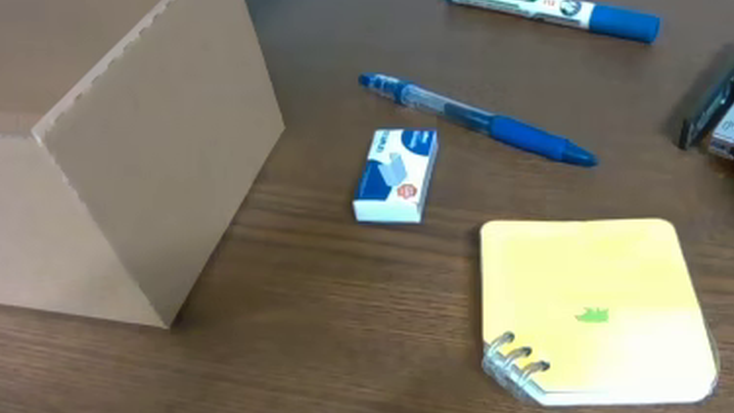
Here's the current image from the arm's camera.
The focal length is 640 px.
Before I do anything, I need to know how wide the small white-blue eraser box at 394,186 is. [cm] Close to 3.0 cm.
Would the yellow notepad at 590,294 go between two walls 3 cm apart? No
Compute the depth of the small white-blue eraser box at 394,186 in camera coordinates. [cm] I'd say 28.9 cm.
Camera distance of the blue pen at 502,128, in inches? It's roughly 12.6 in from the lens.
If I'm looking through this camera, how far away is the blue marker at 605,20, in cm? I'd say 37.3 cm.
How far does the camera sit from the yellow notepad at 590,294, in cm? Around 24.5 cm.
